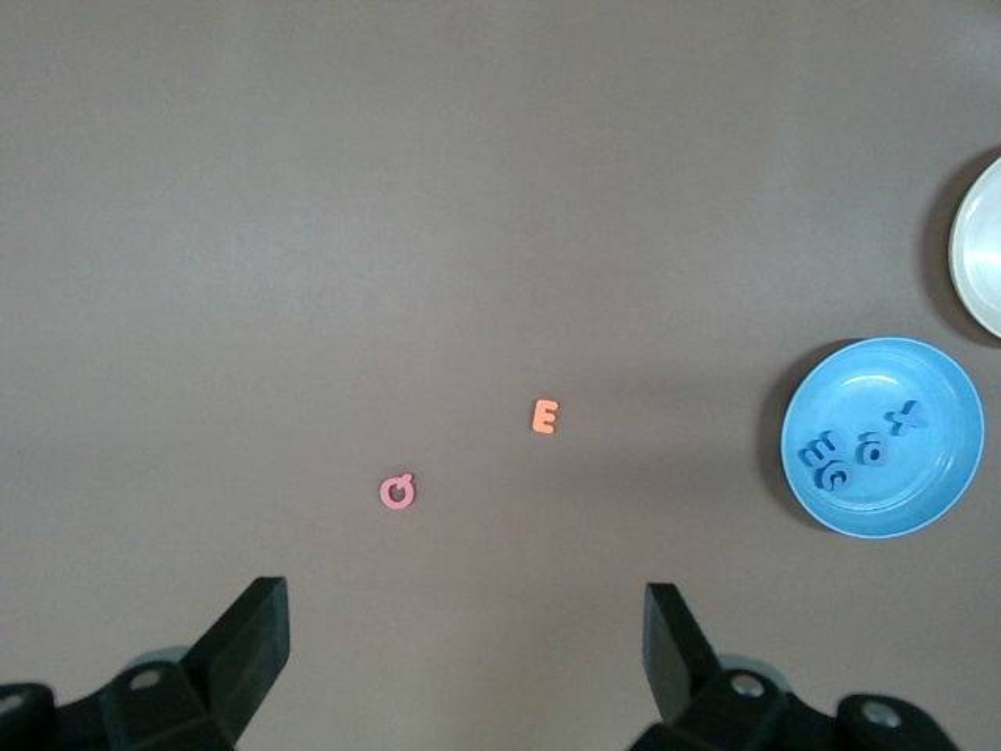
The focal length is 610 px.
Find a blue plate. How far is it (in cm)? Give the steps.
Position in the image: (884, 421)
Edge pixels: (882, 338), (882, 537)
Span in pixels = 537 − 338 = 199 px
Physical span ≈ 19.5 cm
Depth = focal length × physical span / span in pixels = 610 × 19.5 / 199 = 59.8 cm
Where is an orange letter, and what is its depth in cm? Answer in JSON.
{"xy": [543, 423], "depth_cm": 59.0}
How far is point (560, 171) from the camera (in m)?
0.570
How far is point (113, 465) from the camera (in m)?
0.597
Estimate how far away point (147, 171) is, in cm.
56.5
